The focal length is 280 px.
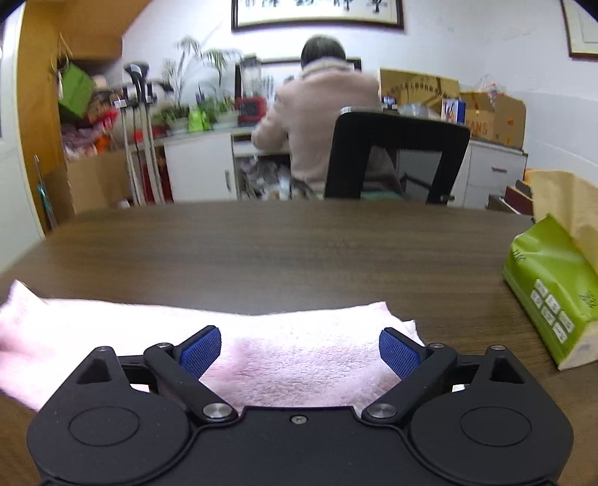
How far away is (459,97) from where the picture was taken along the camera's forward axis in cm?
148.5

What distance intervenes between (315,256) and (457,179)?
4.684 ft

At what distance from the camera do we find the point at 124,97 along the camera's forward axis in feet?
3.365

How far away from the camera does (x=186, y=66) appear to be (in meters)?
1.447

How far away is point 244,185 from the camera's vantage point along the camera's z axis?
154.0 centimetres

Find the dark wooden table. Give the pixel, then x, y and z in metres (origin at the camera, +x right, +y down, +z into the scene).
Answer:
(299, 254), at (-0.001, -0.009, 0.312)

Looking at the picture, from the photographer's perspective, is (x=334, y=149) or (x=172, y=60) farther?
(x=172, y=60)

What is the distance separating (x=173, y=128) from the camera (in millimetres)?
1406

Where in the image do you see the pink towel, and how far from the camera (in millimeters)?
(292,359), 185 millimeters

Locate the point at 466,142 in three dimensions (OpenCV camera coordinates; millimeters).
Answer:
(510, -370, 697)

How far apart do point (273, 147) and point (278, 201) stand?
2.301ft

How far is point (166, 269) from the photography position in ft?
0.966

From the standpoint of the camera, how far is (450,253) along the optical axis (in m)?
0.309

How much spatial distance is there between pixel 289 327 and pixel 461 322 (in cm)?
14.7

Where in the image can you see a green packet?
(549, 292)

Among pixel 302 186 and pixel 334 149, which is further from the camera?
pixel 302 186

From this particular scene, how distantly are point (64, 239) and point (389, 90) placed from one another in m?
1.986

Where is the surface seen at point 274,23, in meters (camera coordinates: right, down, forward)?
(-0.184, -1.672, 1.418)

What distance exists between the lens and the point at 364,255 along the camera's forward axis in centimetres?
30.8

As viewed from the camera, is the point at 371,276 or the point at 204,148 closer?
the point at 371,276
